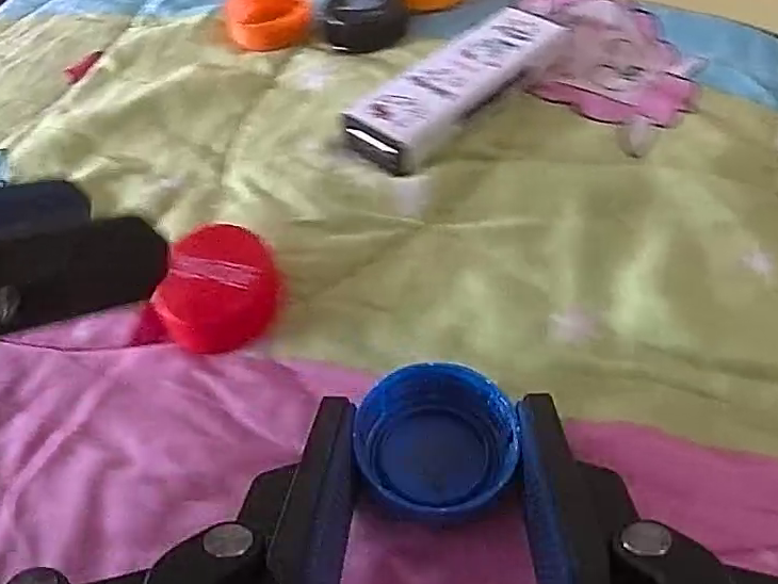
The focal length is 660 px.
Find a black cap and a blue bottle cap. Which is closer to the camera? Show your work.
Black cap: at (366, 16), depth ≈ 20.9 cm
Blue bottle cap: at (435, 440), depth ≈ 11.9 cm
Compare the depths: 11.9 < 20.9
Closer: blue bottle cap
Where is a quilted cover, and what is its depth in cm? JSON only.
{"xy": [661, 270], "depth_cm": 15.3}
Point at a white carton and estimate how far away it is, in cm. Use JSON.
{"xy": [458, 88], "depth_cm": 18.2}
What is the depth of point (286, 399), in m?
0.13
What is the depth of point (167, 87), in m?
0.20
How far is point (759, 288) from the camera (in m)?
0.15
